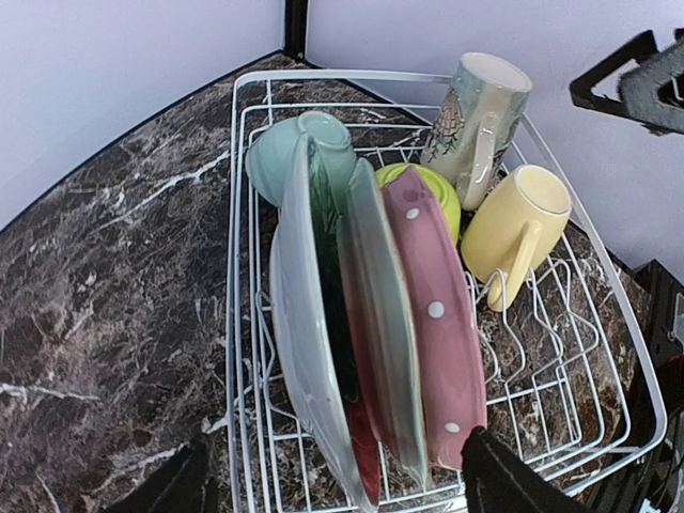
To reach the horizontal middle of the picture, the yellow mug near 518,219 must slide left.
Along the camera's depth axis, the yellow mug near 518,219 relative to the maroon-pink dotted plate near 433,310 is farther.
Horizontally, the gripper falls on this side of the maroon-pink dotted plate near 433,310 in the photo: left
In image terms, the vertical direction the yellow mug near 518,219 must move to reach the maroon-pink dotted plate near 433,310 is down.
